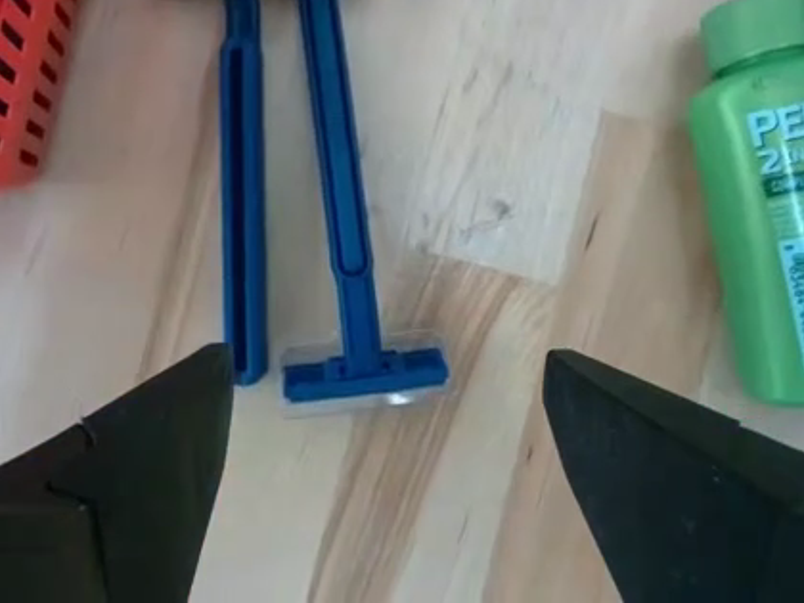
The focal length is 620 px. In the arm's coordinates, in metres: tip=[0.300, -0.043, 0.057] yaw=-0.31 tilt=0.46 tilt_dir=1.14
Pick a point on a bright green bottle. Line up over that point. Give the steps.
Bright green bottle: at (781, 127)
Going straight down, the gripper lands at: (367, 362)
Error right in the image ≈ 0.092 m
Error up in the image ≈ 0.053 m
Image right, in the arm's axes = (cos(yaw), sin(yaw)) = (cos(-0.31), sin(-0.31)) = (0.952, -0.305)
Image up, in the arm's axes = (-sin(yaw), cos(yaw)) = (0.305, 0.952)
Move = error right × image right + error up × image up = 0.092 × (0.952, -0.305) + 0.053 × (0.305, 0.952) = (0.104, 0.022) m
Goal = tip + move = (0.300, -0.043) + (0.104, 0.022) = (0.404, -0.021) m
Distance to move = √(0.104² + 0.022²) = 0.106 m
Lined up before moving (within 0.02 m)? 0.106 ≥ 0.02, so no
